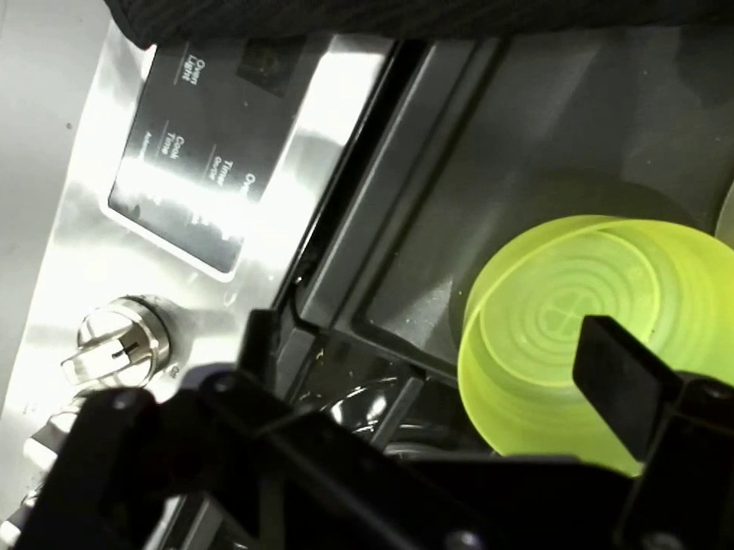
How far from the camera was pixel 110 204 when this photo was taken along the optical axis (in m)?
0.29

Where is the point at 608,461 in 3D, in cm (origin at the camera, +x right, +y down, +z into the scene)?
(10.4, 8.0, 25.0)

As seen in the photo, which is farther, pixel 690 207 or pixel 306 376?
pixel 306 376

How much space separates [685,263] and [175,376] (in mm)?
259

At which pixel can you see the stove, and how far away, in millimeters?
[511,153], 255 millimeters

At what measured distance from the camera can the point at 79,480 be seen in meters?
0.08

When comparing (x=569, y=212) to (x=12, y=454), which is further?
(x=12, y=454)

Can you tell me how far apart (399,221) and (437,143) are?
4.0 cm

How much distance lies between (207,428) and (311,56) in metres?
0.20

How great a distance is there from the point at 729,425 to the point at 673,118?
0.18m

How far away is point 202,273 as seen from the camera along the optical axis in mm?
296

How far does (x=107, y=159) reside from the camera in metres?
0.29

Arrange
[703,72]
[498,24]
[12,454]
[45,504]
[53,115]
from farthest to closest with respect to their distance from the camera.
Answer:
[12,454]
[53,115]
[703,72]
[498,24]
[45,504]

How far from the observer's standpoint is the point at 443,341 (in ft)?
0.94

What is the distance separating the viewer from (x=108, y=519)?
77mm

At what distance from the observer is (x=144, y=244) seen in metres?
0.30

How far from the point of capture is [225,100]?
269mm

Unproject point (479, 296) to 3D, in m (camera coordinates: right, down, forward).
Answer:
(0.048, 0.009, 0.244)
